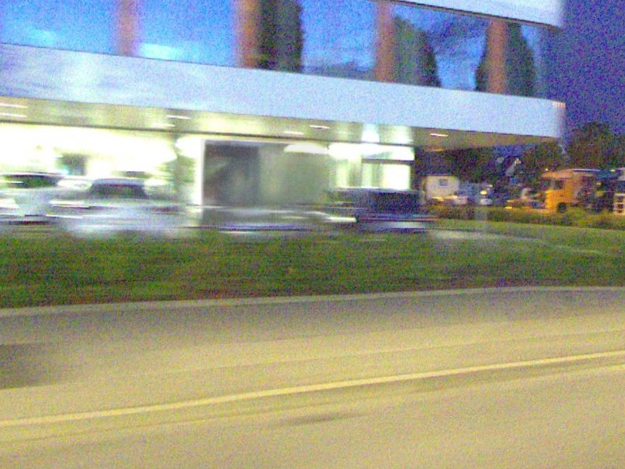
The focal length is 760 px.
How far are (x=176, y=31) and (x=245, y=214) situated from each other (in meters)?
7.75

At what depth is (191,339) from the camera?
28.3 feet

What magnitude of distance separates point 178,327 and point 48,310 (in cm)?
191

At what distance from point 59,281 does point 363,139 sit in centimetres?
1811

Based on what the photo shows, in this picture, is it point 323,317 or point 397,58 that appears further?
point 397,58

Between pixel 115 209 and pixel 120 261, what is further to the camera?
pixel 115 209

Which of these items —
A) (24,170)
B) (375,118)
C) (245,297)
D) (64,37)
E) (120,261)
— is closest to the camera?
(245,297)

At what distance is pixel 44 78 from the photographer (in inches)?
739

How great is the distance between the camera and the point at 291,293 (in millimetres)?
11420

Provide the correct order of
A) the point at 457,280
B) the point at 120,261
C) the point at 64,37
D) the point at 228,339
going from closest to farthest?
the point at 228,339
the point at 120,261
the point at 457,280
the point at 64,37

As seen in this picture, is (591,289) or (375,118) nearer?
(591,289)

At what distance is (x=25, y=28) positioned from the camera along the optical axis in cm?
2080

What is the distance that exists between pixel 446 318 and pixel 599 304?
2.97 metres

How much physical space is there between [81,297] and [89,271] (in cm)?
58

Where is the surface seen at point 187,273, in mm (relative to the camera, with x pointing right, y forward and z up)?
(-1656, 10822, -508)

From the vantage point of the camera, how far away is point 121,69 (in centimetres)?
1933

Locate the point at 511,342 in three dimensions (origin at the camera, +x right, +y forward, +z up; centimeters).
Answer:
(223, 826, -116)

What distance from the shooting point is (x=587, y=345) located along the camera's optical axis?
813 centimetres

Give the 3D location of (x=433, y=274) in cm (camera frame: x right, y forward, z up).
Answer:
(207, 1267, -65)

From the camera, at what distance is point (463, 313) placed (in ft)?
34.0

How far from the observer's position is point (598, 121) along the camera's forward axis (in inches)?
2813

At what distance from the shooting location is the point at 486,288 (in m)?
12.4

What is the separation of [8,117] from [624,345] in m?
21.1
